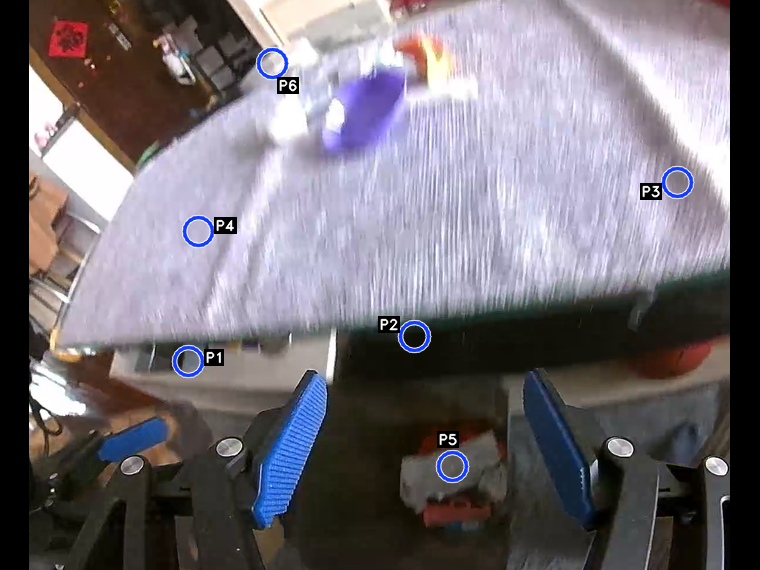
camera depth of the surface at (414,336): 35 cm
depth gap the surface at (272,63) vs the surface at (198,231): 89 cm
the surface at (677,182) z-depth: 12 cm
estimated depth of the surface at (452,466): 42 cm
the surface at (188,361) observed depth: 45 cm
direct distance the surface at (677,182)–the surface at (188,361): 55 cm
